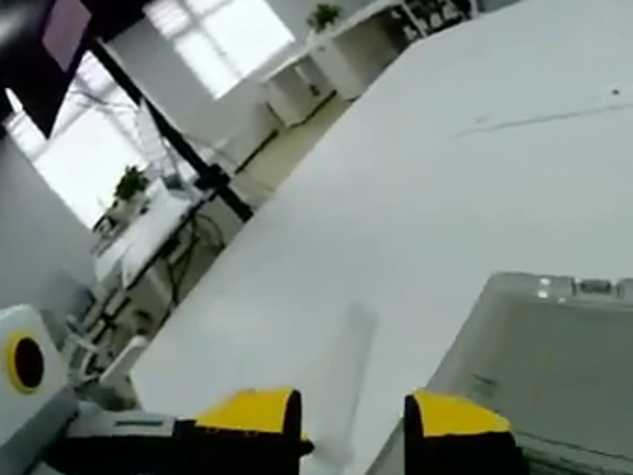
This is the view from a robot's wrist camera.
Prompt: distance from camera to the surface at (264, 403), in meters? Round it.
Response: 0.09 m

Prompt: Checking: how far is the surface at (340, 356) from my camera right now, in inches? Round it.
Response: 14 in

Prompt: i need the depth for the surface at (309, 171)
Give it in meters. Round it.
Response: 0.82 m

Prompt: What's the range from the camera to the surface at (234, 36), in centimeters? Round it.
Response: 474 cm

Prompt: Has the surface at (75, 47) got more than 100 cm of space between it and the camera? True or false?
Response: false

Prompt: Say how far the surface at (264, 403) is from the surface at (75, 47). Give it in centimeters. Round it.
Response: 84 cm

